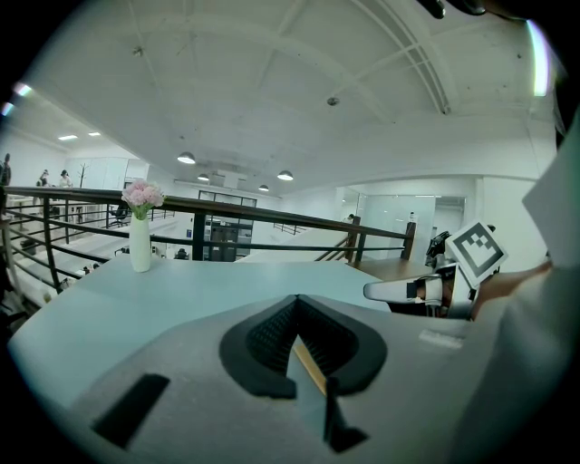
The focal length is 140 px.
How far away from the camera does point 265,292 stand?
419mm

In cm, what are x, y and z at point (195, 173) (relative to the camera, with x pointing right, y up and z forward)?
(-449.6, 255.2, 513.4)

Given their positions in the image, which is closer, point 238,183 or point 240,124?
point 240,124

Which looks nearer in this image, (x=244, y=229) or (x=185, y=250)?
(x=185, y=250)

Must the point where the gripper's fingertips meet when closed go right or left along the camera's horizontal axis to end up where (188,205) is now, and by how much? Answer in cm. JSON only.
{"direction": "left", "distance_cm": 56.3}

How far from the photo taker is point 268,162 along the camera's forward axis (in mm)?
5178

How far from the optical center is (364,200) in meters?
4.999

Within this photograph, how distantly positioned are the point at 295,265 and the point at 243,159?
219.16 inches

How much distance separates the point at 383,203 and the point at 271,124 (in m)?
4.395

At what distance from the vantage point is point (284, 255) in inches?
90.17

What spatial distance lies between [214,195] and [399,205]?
24.965 ft

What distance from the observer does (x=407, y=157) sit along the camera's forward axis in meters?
2.084

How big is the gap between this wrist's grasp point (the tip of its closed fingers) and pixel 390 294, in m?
0.127

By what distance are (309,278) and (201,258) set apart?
24.31 inches

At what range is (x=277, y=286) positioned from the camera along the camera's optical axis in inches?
18.50

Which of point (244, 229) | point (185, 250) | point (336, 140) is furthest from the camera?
point (244, 229)

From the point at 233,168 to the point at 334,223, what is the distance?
605.6cm

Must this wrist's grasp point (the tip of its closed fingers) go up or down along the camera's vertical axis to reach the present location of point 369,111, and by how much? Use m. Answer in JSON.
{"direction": "up", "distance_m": 2.693}

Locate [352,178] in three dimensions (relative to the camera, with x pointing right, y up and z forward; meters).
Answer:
(1.485, 1.353, 3.292)

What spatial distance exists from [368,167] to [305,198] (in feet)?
10.115

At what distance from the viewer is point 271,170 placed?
580.8 cm

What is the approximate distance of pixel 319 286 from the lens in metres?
0.512

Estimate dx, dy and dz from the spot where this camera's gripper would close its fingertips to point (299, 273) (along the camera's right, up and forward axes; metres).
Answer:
(0.014, -0.151, 0.518)

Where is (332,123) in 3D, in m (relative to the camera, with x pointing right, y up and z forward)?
(0.945, 2.710, 2.912)

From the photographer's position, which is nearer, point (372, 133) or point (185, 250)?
point (372, 133)

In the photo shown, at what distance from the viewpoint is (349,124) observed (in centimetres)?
283.6

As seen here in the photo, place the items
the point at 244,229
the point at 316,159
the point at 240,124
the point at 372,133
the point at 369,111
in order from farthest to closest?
the point at 244,229, the point at 316,159, the point at 240,124, the point at 372,133, the point at 369,111
